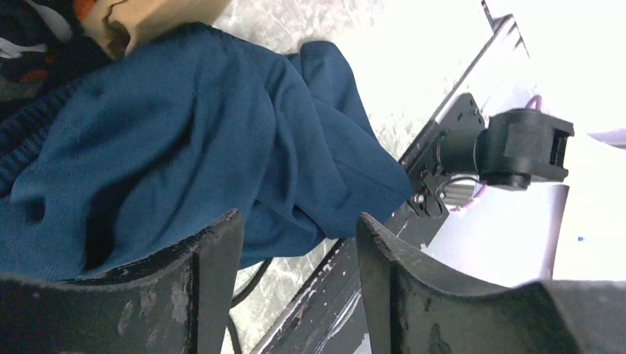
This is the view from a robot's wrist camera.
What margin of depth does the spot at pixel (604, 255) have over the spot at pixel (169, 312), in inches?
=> around 25.0 inches
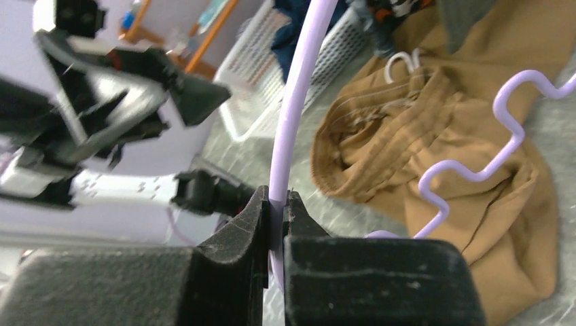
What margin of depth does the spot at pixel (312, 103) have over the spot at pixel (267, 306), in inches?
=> around 21.0 inches
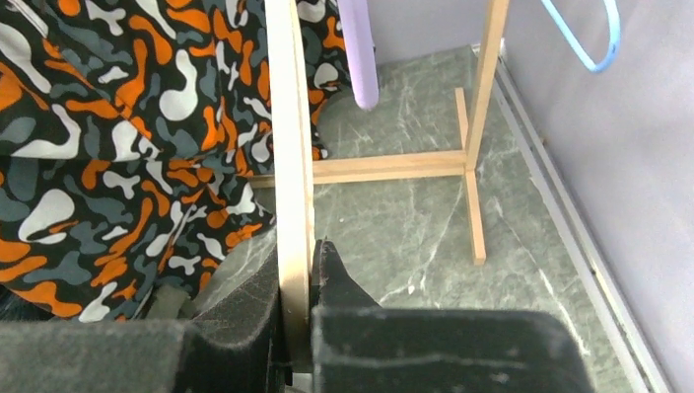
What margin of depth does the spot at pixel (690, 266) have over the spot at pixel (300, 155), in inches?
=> around 12.3 inches
